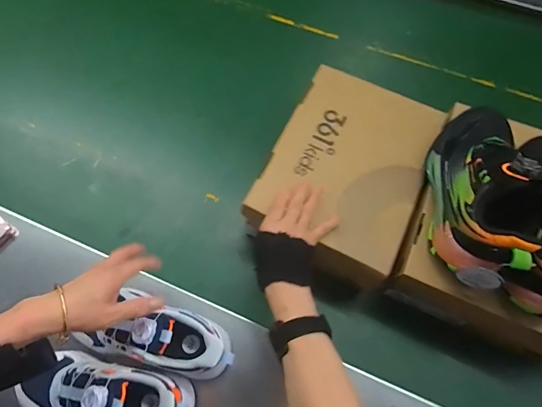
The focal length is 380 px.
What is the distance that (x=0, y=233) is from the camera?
561mm

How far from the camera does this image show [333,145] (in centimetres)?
57.5

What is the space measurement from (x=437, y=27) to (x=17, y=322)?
92.1cm

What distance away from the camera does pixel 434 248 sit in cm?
50.2

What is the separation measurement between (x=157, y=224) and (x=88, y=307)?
260 millimetres

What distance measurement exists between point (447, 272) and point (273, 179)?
0.824 ft

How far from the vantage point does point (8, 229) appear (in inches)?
22.64

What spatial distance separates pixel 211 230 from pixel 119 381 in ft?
0.89

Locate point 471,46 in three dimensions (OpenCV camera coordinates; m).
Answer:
(0.436, -0.343, 0.869)

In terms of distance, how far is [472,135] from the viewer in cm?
52.2

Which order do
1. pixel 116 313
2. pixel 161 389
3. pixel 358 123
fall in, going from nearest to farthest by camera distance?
pixel 116 313 < pixel 161 389 < pixel 358 123

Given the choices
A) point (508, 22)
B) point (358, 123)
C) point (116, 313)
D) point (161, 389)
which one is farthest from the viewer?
point (508, 22)

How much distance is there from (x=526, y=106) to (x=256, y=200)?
1.940ft

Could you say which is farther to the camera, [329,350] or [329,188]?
[329,188]

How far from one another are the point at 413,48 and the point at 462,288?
1.959ft

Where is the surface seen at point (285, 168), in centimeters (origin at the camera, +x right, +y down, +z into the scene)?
(2.0, -4.9, 54.5)

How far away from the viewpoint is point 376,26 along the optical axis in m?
0.87

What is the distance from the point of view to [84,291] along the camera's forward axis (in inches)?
15.05

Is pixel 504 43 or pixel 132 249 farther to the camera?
pixel 504 43

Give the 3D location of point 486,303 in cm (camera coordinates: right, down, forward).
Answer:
(26.2, 12.2, 48.9)

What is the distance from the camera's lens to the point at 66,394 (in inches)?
16.90

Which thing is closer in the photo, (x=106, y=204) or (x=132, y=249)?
(x=132, y=249)

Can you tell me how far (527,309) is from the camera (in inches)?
18.18
